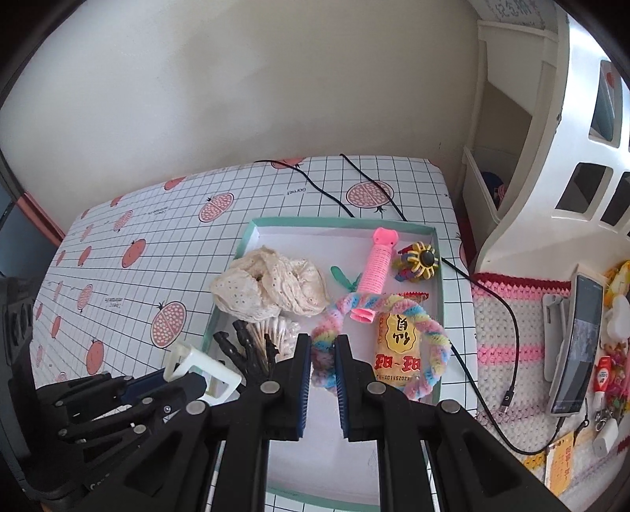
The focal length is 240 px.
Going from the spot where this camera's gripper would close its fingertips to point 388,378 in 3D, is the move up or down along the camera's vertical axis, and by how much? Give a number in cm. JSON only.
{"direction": "down", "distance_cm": 4.9}

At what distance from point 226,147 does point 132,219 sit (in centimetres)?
28.5

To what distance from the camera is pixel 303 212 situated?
1.111 feet

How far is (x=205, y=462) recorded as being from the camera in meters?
0.050

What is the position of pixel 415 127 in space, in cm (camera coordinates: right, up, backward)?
(19.0, 29.4, -38.2)

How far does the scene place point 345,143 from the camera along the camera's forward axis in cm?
44.9

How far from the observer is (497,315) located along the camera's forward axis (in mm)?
223

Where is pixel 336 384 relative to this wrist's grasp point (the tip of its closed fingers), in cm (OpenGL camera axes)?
(0.8, -2.0, 1.1)

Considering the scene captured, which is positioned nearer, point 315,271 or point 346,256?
point 315,271

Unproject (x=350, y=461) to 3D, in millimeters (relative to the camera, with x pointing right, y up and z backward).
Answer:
(28, -169, -175)

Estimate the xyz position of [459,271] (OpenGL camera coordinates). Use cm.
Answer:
(16.4, 0.7, -25.0)

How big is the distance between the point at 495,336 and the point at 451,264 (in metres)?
0.102

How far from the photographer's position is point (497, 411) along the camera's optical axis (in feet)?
0.566

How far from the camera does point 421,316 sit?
4.93 inches

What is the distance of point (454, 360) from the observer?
0.206 meters

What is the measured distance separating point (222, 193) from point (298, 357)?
1.300ft

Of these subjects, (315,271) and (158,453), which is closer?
(158,453)

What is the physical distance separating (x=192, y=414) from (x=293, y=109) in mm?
504

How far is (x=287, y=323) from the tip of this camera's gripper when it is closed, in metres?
0.109

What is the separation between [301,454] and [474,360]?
0.644ft

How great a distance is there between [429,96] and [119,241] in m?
0.708

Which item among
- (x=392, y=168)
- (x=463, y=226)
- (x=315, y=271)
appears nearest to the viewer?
(x=315, y=271)

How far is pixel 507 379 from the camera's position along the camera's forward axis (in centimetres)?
18.8

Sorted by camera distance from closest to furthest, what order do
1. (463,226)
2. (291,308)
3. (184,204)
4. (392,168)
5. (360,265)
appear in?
1. (291,308)
2. (360,265)
3. (392,168)
4. (184,204)
5. (463,226)

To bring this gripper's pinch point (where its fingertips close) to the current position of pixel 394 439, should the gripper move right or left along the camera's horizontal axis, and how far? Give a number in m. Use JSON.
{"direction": "right", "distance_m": 0.020}

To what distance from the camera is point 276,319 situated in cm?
22.6

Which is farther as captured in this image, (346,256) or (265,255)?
(346,256)
